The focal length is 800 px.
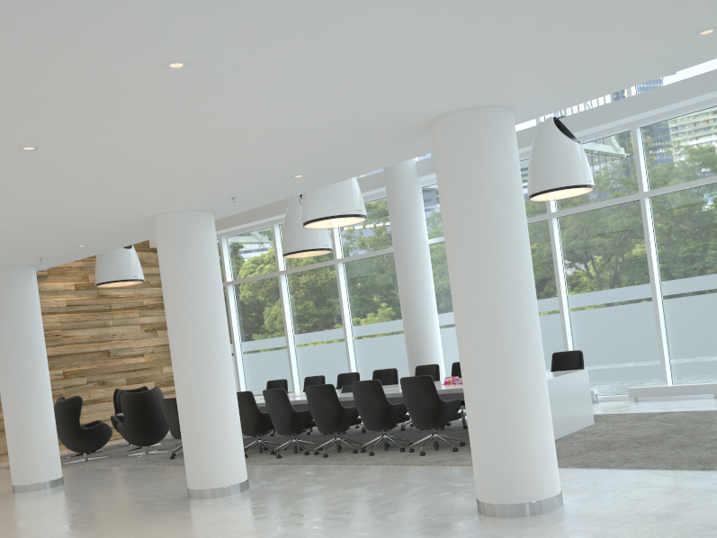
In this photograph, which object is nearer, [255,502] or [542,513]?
[542,513]

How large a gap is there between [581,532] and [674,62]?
3.28 meters

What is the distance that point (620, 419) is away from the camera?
33.9 ft

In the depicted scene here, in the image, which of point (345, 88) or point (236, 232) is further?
point (236, 232)

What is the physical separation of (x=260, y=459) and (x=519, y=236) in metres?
6.22

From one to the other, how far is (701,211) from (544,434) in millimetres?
7333

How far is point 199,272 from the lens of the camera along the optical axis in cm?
863

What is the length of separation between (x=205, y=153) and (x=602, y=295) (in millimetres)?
8444

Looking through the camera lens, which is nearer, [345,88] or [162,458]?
[345,88]

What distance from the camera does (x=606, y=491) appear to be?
249 inches

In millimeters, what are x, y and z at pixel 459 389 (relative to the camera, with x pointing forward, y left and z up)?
(9762, -1247, -1484)

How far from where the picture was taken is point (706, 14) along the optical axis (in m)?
4.80

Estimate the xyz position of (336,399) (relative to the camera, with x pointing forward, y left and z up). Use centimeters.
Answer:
(1031, 29, -171)

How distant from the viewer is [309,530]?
629 centimetres

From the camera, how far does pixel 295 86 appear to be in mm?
5151

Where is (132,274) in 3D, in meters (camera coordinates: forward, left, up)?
(14.65, 4.11, -0.12)

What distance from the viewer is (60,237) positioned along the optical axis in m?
9.39

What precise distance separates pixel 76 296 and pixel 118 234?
27.7 ft

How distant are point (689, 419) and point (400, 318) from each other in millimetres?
6926

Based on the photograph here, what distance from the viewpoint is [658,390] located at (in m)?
12.0

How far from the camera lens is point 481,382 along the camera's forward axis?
6007 mm

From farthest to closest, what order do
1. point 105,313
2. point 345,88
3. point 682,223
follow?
point 105,313 > point 682,223 > point 345,88

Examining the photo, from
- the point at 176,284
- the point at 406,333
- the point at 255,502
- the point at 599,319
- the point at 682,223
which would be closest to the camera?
the point at 255,502
